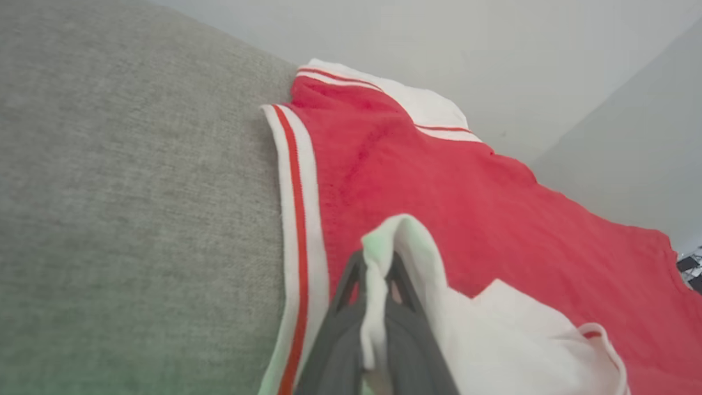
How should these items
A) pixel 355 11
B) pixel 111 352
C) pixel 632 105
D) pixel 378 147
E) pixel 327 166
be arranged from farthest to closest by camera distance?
pixel 632 105
pixel 355 11
pixel 378 147
pixel 327 166
pixel 111 352

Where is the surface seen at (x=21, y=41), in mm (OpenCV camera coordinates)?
(-116, -55, 128)

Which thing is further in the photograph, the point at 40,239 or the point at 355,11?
the point at 355,11

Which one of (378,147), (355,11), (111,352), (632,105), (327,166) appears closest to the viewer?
(111,352)

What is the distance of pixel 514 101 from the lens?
495 mm

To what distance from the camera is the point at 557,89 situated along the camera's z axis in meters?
0.483

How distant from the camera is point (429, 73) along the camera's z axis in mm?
457

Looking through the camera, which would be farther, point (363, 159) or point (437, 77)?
point (437, 77)

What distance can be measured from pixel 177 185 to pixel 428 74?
0.409m

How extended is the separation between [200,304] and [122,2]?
166 mm

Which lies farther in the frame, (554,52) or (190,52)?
(554,52)

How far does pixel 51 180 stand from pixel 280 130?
0.074 m

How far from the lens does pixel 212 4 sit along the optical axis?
15.15 inches

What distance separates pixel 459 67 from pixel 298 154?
1.264 feet

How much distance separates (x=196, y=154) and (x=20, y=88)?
0.178 ft

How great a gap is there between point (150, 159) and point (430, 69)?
1.333 ft

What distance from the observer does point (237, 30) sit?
0.405 meters

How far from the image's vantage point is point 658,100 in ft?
1.656

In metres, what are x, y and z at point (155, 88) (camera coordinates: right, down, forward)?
(-0.077, -0.043, 0.144)

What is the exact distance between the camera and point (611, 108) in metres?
0.512

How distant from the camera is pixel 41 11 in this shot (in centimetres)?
14.4

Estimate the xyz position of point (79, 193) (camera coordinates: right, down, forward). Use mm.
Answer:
(-76, -1, 100)

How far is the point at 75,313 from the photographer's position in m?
0.081
